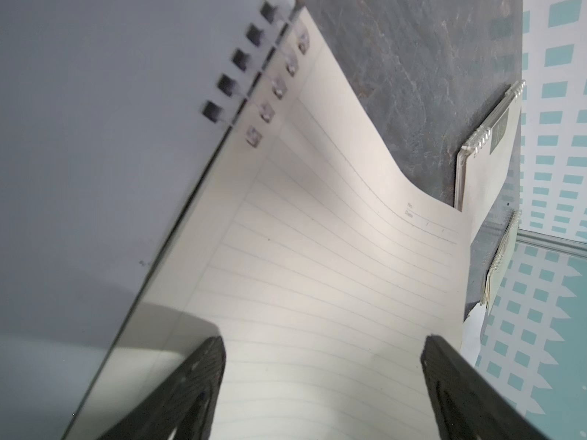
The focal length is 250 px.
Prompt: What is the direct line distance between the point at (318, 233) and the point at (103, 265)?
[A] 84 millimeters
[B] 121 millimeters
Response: A

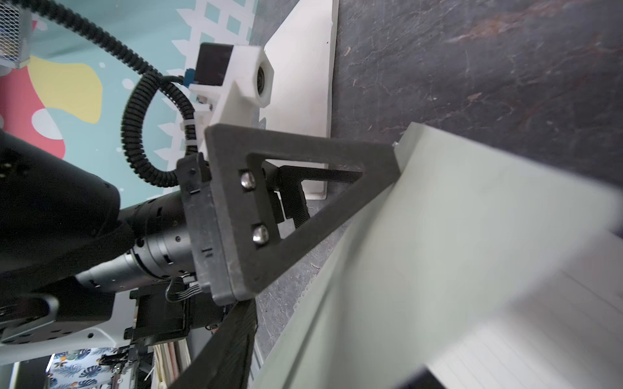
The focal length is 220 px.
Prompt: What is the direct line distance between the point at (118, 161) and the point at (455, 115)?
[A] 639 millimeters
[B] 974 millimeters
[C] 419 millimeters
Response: A

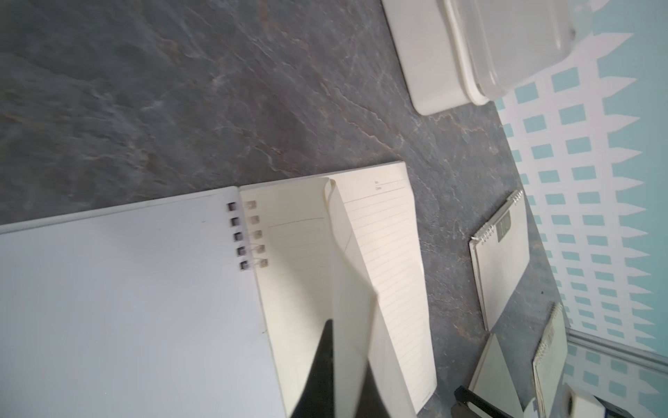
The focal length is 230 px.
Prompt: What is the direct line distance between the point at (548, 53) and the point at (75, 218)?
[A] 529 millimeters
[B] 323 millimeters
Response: B

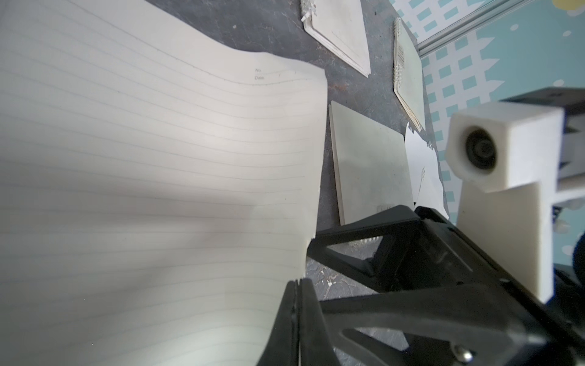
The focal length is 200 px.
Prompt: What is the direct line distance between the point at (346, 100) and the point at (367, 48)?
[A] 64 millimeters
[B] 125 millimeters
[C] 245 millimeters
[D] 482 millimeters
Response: B

